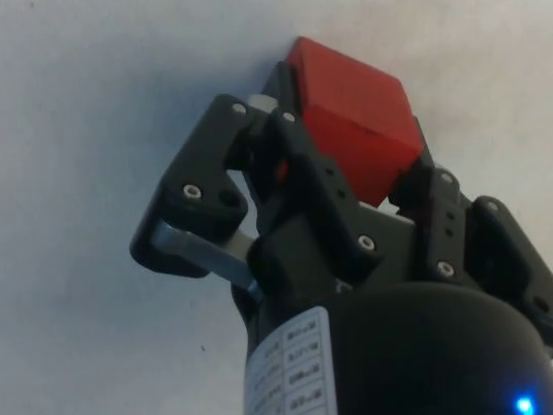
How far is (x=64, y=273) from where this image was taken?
1.100ft

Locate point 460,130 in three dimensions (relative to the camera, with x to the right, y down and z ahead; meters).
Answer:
(0.083, -0.035, 0.288)

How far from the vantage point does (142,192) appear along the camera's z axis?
0.301 meters

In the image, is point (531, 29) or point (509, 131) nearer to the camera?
point (531, 29)

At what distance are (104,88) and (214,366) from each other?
21.1 centimetres

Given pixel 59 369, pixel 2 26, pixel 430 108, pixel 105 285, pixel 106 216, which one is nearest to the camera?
pixel 2 26

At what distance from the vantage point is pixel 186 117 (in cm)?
27.2

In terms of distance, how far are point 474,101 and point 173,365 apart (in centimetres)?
24.5

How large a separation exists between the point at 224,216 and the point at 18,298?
241 millimetres

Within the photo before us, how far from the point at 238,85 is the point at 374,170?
0.252 feet

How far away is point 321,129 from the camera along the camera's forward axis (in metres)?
0.210

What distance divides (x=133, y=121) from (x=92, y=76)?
0.085ft

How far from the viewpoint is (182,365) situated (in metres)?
0.400

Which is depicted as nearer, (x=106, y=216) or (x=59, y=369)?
(x=106, y=216)

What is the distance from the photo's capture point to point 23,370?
0.393 m

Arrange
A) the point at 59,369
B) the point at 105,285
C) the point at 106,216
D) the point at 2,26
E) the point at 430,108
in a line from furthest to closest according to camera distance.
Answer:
the point at 59,369 > the point at 105,285 > the point at 106,216 > the point at 430,108 > the point at 2,26

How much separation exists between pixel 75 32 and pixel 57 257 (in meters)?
0.132

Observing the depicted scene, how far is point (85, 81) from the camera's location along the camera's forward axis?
0.844 feet

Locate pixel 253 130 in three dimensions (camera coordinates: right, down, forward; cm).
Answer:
(-0.7, -2.4, 19.3)

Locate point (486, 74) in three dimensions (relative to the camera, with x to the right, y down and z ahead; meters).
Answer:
(0.088, -0.056, 0.268)

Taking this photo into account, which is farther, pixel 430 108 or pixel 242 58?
pixel 430 108

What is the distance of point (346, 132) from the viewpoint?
0.211 metres

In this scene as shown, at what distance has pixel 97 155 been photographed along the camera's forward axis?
0.284 m
